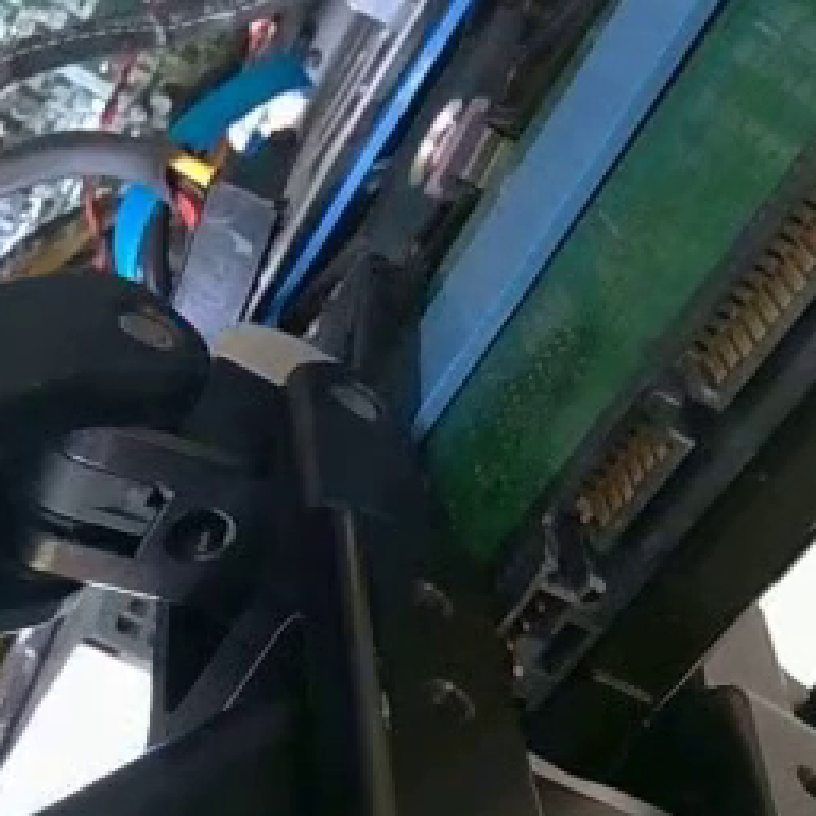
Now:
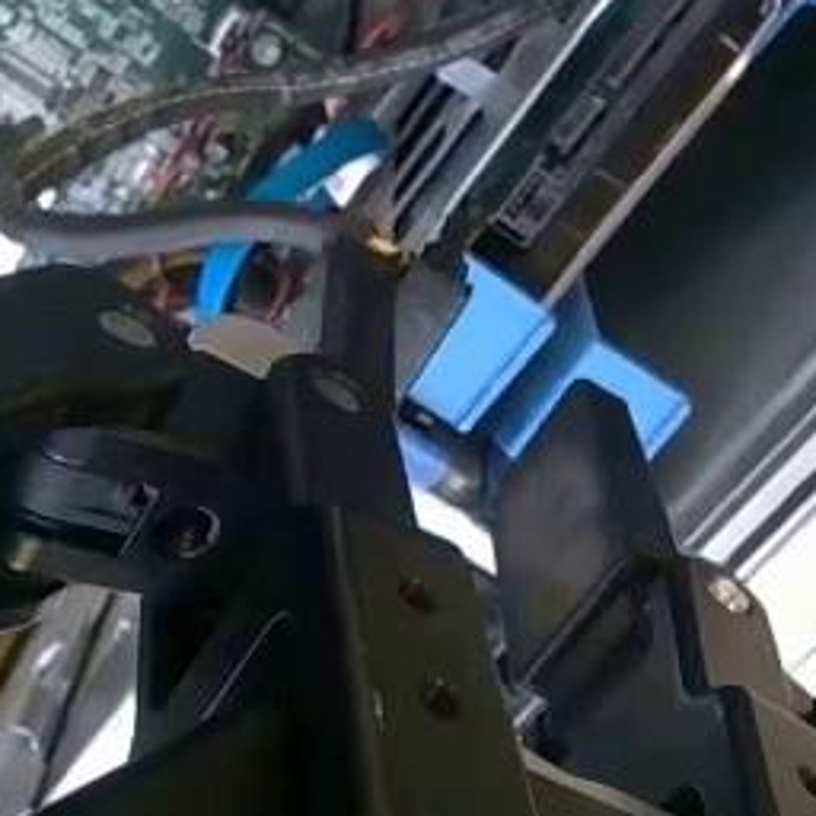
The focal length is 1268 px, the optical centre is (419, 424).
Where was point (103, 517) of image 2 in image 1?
on the gripper
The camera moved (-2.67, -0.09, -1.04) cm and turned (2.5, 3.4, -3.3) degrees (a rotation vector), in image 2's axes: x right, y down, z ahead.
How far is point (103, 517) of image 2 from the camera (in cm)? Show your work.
Same point in image 1: it moves with the camera, so can't triangulate
Estimated depth: about 11.0 cm
